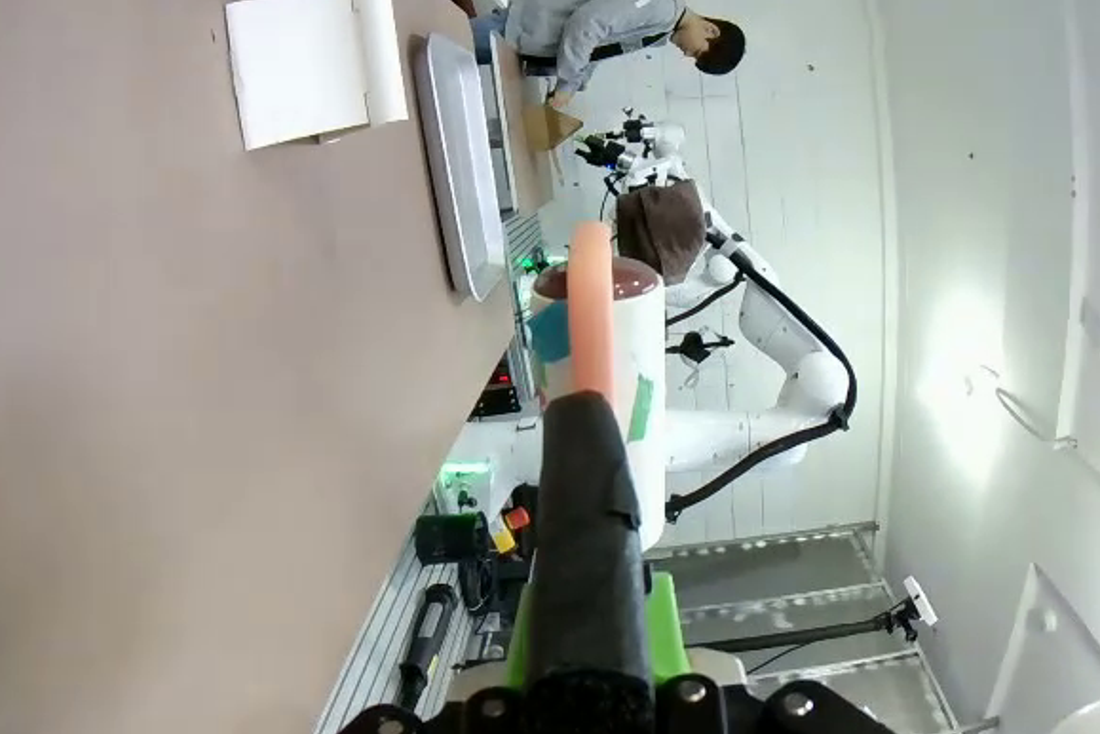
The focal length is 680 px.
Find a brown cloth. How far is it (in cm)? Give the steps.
Pixel: (662, 219)
Endpoints: (654, 187), (668, 285)
Size in pixels = sqrt((668 - 654)^2 + (285 - 187)^2) = 99 px
Physical size ≈ 14.9 cm
Depth = focal length * physical size / size in pixels = 680 * 14.9 / 99 = 102.3 cm
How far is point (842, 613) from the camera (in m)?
4.091
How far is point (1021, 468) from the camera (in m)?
2.674
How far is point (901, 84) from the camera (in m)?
3.272
